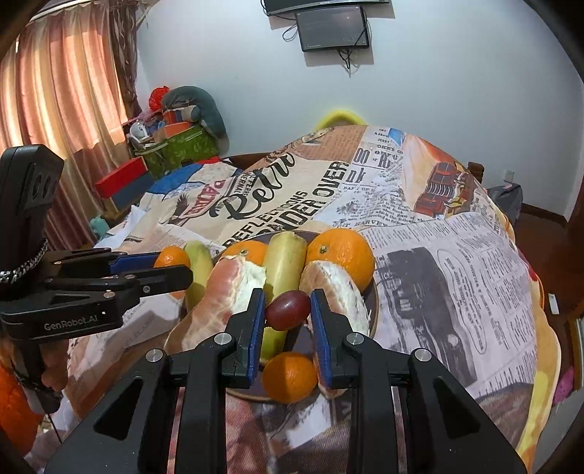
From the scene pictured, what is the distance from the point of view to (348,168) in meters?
0.460

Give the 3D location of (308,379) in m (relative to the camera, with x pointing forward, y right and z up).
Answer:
(0.122, 0.014, -0.086)

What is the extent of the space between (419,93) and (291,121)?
0.868m

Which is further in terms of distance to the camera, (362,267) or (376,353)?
(362,267)

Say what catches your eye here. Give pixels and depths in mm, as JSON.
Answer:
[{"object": "red grape", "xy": [287, 309], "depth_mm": 109}]

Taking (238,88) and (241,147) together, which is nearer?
(238,88)

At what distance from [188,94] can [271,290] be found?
1718 mm

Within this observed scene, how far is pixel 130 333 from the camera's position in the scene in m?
0.198

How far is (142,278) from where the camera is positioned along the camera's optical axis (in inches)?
4.81

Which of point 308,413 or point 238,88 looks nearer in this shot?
point 308,413

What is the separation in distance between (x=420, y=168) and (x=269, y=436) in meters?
0.526

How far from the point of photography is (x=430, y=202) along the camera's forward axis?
0.318 m

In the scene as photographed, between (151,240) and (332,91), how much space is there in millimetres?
1324

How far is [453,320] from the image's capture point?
164 mm

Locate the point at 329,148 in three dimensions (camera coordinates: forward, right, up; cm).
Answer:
(51.6, 10.8, 23.0)

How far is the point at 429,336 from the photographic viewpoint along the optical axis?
15.8cm

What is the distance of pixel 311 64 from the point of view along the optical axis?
1.061 metres

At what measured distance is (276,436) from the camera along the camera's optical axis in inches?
4.69
